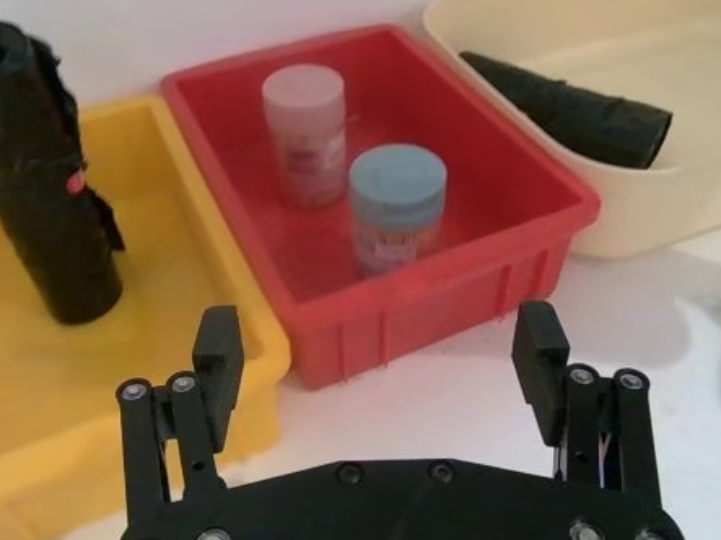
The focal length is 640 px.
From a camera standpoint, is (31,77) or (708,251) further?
(708,251)

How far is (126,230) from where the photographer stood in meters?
0.430

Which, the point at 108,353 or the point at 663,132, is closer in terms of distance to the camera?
the point at 108,353

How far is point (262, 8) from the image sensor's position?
1.455ft

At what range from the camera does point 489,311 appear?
0.363 m

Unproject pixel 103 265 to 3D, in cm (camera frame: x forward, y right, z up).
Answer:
(36.2, -14.6, 0.2)

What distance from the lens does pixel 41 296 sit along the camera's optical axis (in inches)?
14.28

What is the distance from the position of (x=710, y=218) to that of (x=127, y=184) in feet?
1.260

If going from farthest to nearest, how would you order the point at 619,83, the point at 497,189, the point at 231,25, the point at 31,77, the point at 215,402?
the point at 619,83
the point at 231,25
the point at 497,189
the point at 31,77
the point at 215,402

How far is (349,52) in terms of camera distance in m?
0.475

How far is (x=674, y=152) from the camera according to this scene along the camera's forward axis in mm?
487

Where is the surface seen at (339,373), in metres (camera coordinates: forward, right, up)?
(0.337, -0.011, -0.054)

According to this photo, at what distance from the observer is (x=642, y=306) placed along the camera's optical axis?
1.240 ft

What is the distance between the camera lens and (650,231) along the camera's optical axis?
38.3 centimetres

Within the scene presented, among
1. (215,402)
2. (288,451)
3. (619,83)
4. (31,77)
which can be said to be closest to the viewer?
(215,402)

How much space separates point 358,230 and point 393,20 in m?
0.244

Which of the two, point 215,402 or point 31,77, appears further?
point 31,77

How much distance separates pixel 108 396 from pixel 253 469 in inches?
3.71

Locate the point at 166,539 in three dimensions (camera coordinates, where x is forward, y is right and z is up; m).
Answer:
(0.109, -0.033, -0.046)

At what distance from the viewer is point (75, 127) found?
0.311 metres

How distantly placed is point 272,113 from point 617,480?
0.314 metres

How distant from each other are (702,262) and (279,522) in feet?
1.227

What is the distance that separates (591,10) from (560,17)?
0.032m
